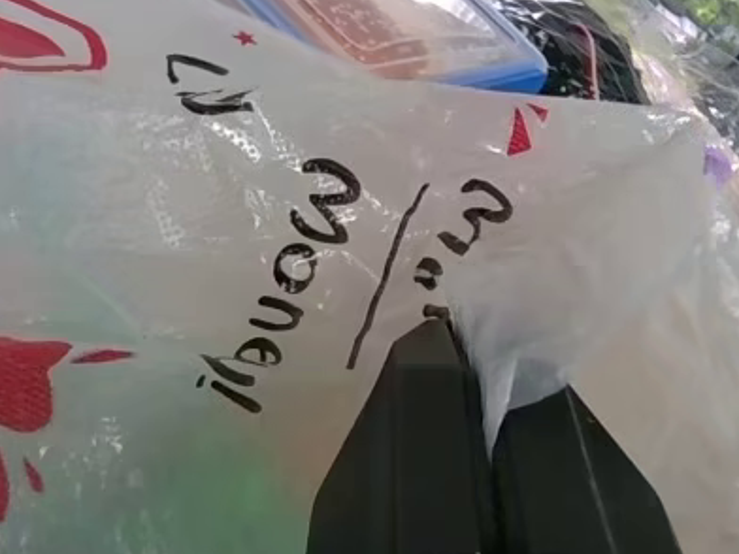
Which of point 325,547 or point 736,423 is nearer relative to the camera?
point 325,547

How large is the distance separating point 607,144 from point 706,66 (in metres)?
0.568

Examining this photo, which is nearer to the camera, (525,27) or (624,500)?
(624,500)

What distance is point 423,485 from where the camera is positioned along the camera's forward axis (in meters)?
0.064

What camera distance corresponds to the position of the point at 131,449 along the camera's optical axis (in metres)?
0.103

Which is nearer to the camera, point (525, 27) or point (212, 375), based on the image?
point (212, 375)

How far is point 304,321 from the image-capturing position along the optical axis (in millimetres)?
110

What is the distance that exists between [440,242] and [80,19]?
7.2 cm

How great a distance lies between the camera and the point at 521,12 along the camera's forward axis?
1.590 ft

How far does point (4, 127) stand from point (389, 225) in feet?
0.193

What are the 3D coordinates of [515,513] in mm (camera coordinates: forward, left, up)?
(63, -13, -21)

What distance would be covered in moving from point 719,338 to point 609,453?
54 millimetres

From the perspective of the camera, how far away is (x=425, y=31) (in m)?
0.359

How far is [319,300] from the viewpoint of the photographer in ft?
0.364

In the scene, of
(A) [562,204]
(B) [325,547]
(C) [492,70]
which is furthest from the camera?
(C) [492,70]

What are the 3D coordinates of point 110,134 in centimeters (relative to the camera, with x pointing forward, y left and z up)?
(11.6, 4.0, 2.2)

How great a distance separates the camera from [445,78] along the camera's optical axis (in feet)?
1.104

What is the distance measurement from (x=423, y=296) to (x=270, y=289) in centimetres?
2.3

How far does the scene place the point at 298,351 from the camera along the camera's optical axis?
0.108m

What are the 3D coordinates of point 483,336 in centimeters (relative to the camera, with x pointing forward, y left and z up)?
(8.1, -1.2, -0.7)

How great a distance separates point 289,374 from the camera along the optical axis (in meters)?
0.107

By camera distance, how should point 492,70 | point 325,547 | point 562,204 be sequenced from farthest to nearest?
point 492,70, point 562,204, point 325,547

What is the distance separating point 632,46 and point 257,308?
0.533m
